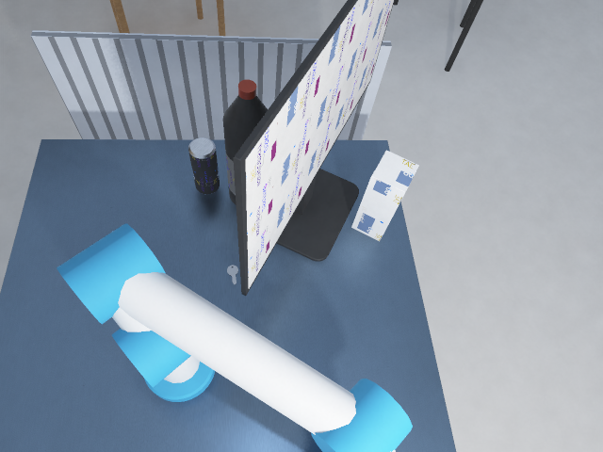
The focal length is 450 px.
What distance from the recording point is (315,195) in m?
0.997

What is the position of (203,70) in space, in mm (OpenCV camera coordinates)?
(-246, -390, 1116)

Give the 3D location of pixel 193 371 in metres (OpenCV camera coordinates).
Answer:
(-0.181, 0.244, 0.747)

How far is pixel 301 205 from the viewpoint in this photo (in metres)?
0.936

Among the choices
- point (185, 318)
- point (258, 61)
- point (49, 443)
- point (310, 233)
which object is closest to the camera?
point (185, 318)

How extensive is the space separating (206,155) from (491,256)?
4.096ft

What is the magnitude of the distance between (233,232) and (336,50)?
47.5 centimetres

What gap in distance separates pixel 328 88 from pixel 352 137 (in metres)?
0.764

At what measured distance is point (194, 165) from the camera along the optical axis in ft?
2.940

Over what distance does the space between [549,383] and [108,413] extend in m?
1.368

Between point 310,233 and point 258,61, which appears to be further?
point 258,61

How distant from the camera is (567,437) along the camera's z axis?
1394mm

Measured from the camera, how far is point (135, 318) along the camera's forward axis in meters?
0.583

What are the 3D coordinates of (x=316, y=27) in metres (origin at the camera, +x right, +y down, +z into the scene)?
(0.074, -1.007, 2.265)

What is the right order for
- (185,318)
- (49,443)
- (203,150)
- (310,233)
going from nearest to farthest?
(185,318)
(49,443)
(203,150)
(310,233)

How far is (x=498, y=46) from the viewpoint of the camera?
7.639 feet

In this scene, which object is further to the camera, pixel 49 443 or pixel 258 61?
pixel 258 61

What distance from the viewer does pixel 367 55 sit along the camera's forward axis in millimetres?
819

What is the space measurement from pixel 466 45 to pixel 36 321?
2291 millimetres

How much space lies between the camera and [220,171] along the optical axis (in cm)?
101.7

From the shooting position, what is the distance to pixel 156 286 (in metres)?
0.576

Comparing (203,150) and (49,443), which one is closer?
(49,443)

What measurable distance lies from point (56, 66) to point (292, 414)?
0.988 metres
